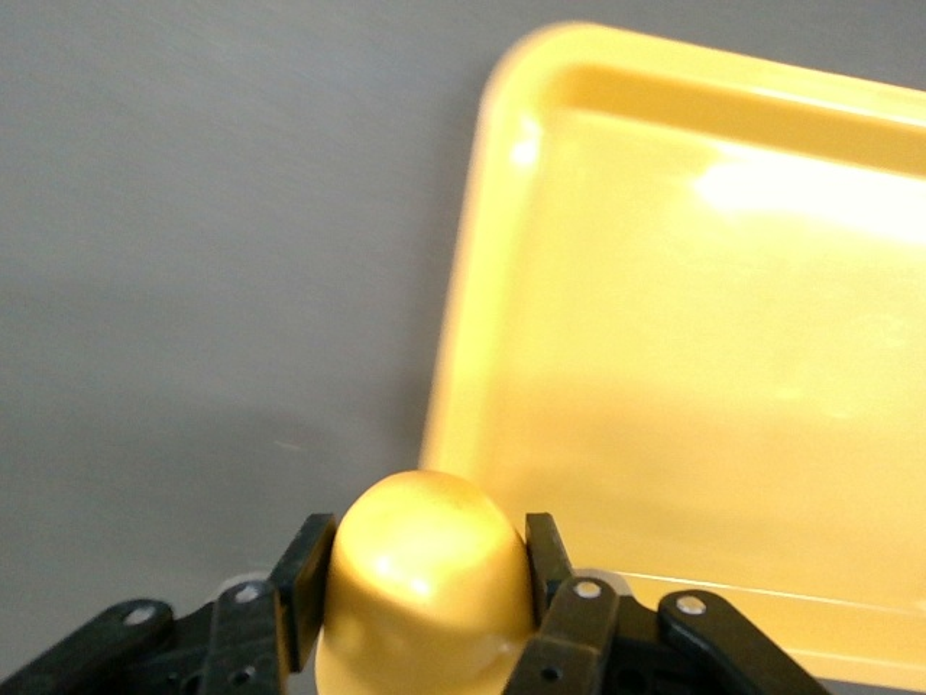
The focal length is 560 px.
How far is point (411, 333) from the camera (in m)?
0.266
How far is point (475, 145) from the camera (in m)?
0.250
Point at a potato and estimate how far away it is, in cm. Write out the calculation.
Pixel: (423, 572)
Edge pixels: (327, 582), (528, 582)
Span in the image = 528 − 327 = 201 px
Actual span ≈ 5.0 cm
Distance from the camera = focal length × actual span / span in the image = 560 × 5.0 / 201 = 13.9 cm
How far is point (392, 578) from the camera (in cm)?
12.8
